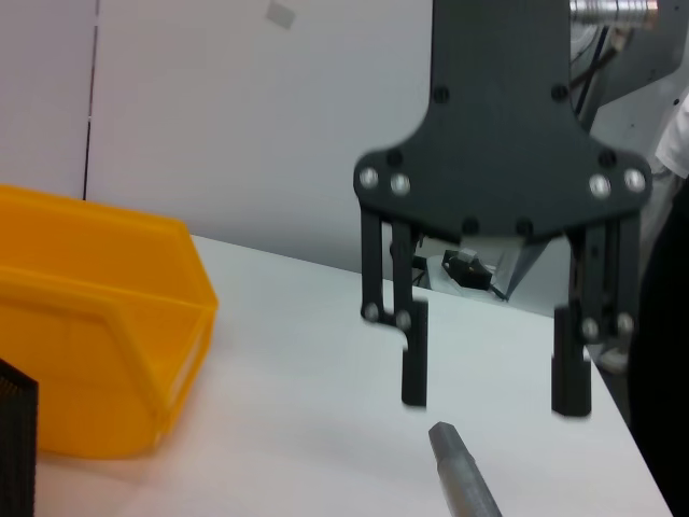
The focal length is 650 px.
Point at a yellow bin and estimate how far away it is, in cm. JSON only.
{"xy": [98, 335], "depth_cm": 35.9}
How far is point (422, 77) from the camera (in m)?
0.755
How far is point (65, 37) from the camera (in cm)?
66.8
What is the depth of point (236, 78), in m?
0.750
